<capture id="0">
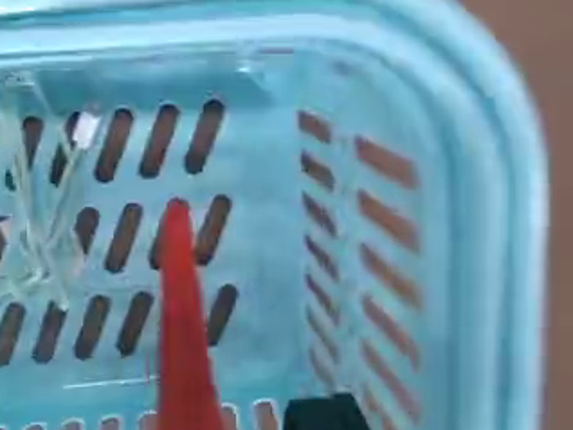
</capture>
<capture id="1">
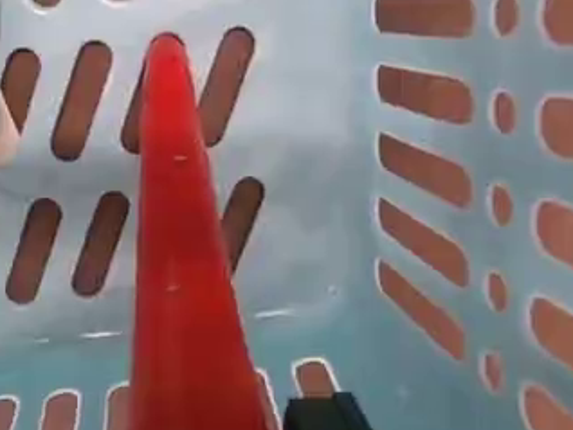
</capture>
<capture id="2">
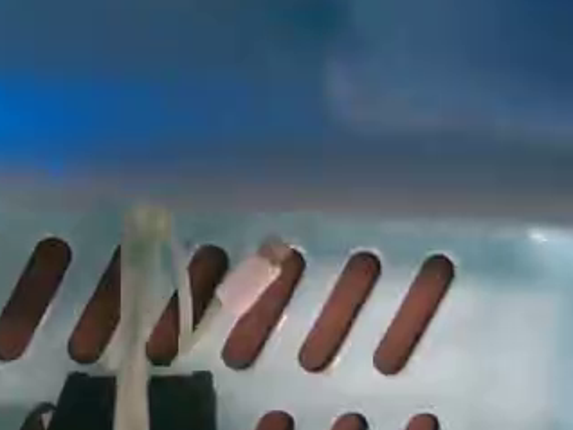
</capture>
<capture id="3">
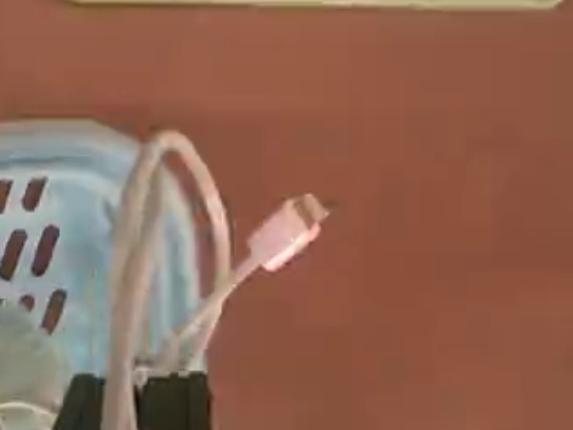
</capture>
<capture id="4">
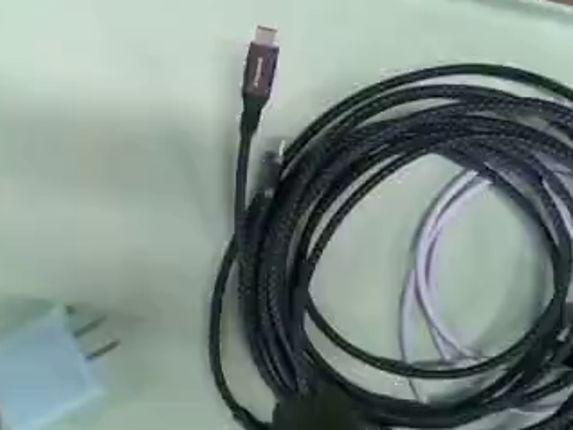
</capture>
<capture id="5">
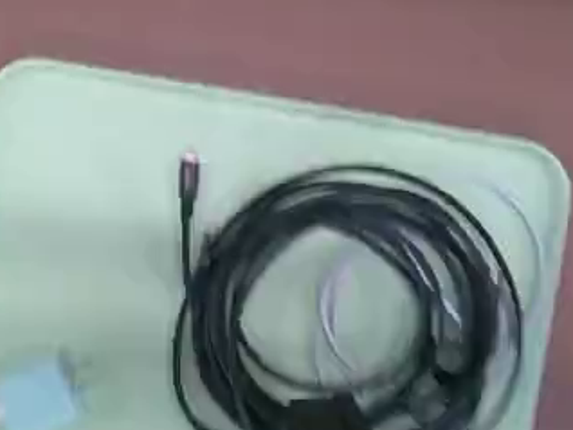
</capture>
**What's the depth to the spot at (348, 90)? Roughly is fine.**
Approximately 457mm

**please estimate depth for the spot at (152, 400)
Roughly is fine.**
Approximately 443mm

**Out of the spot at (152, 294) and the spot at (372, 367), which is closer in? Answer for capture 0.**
The spot at (372, 367)

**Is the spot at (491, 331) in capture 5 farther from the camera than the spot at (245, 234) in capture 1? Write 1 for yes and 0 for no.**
1

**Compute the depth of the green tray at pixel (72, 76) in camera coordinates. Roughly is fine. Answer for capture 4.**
Approximately 291mm

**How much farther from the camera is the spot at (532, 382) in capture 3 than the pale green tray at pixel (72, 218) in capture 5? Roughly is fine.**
191mm

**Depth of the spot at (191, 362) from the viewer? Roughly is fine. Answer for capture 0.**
Approximately 288mm

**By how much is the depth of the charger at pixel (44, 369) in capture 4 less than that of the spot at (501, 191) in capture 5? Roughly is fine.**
165mm

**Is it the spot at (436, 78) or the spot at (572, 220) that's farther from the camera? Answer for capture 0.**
The spot at (572, 220)

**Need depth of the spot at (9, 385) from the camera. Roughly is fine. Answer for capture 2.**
Approximately 188mm

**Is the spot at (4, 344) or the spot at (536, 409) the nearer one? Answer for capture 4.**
The spot at (4, 344)

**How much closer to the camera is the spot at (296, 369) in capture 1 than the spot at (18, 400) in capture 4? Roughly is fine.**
86mm

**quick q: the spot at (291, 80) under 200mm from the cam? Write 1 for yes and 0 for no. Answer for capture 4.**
0

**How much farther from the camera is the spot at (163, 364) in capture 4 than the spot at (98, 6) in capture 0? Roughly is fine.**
180mm

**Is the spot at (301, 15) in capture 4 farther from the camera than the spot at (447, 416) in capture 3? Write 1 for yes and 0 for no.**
0

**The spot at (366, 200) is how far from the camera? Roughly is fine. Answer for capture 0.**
Approximately 244mm

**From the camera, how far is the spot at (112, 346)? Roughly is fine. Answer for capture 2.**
Approximately 192mm

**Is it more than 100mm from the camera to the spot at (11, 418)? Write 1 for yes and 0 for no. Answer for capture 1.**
1

